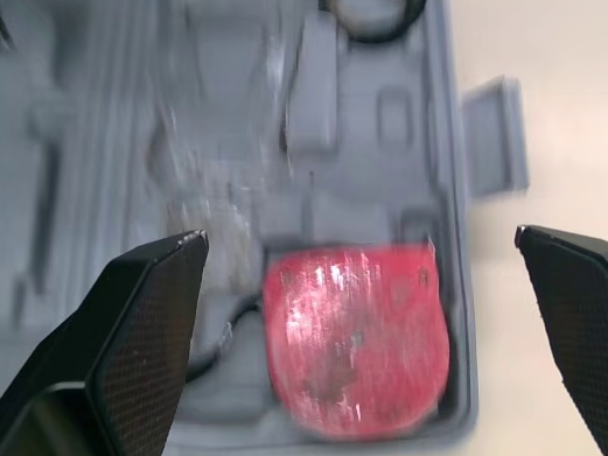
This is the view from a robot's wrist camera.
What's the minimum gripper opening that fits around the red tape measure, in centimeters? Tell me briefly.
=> Maybe 5.9 cm.
